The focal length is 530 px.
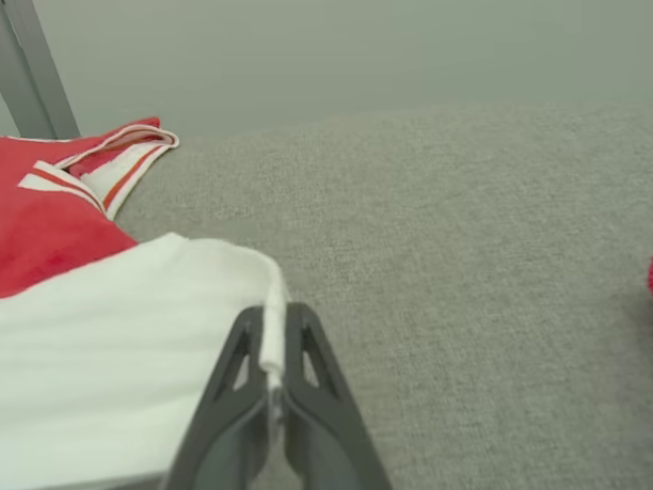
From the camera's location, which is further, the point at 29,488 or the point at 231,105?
the point at 231,105

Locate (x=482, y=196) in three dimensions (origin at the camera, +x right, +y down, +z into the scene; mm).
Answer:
(68, -21, 243)

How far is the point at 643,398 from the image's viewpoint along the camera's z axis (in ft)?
0.52

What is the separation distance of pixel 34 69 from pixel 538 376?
1.982 feet

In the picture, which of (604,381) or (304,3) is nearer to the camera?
(604,381)

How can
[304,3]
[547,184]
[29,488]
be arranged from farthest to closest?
[304,3]
[547,184]
[29,488]

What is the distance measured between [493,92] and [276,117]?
25.0 cm

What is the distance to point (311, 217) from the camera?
0.766ft

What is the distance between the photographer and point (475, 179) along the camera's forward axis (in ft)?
0.84

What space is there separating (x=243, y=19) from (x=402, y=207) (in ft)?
1.34

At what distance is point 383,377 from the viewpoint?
16.3 centimetres

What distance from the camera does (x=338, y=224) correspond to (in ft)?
0.75

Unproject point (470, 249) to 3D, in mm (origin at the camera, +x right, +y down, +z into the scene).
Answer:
(55, 2, 211)

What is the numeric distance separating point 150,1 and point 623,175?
47.5 cm

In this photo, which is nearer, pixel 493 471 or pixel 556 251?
pixel 493 471

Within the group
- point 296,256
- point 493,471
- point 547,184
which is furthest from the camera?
point 547,184

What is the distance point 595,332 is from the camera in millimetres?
178

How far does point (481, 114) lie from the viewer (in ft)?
1.05

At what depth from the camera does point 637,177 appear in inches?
9.98

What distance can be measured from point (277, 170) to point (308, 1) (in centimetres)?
35.4

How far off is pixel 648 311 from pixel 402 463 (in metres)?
0.10

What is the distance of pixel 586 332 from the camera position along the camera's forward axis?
7.00 inches

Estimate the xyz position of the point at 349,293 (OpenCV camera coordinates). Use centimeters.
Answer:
(0.8, 1.8, 19.3)
